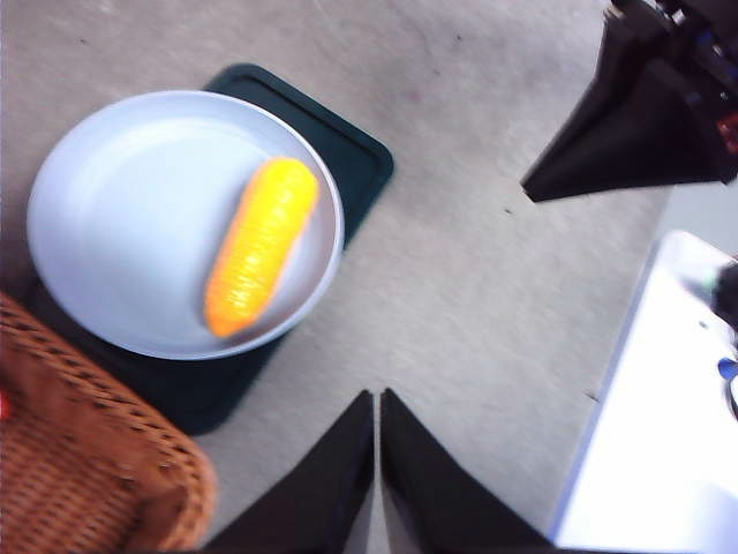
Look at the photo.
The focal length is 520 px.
What gripper opening do I need for the corn, in cm? Reply in plain English. -> 4 cm
How far off is the corn at pixel column 280, row 196 from the plate at pixel column 136, row 193, in cm? Reply in plain English. -> Around 11 cm.
Tell me the actual length of the corn. In cm, please. Reply in plain English. -> Around 13 cm long.
Depth-wise, which is further back, the basket or the plate? Reply in plain English. -> The plate lies farther out.
